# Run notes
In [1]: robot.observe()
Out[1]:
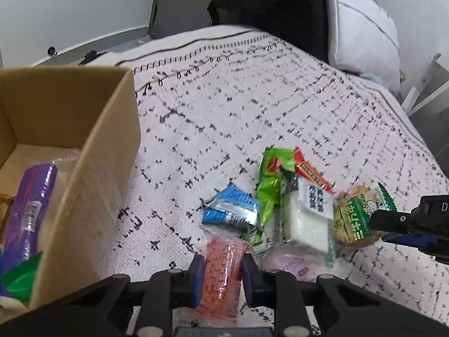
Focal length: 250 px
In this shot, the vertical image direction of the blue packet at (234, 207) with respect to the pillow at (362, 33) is down.
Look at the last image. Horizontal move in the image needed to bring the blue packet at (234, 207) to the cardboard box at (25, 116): left.
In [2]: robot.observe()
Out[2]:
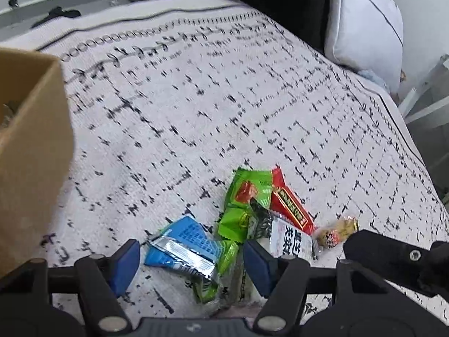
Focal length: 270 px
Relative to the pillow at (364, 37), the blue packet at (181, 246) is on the left in the image.
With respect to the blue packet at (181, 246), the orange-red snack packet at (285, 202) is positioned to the right in the frame.
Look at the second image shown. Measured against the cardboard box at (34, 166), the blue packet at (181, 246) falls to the right in the image.
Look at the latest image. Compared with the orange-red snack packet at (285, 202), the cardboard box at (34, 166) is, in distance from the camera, closer.
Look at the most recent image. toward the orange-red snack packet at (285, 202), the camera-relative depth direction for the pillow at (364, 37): closer
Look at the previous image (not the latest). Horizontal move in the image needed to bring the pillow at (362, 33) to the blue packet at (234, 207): left.
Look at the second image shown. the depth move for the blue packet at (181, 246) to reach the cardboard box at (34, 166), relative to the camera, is closer
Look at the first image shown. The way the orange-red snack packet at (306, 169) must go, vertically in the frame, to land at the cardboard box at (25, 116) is up.
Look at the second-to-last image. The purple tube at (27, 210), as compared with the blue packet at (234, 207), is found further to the left in the image.
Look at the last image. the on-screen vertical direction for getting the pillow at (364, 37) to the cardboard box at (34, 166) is down
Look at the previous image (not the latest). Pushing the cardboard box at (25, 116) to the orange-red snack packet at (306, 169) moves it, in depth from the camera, farther
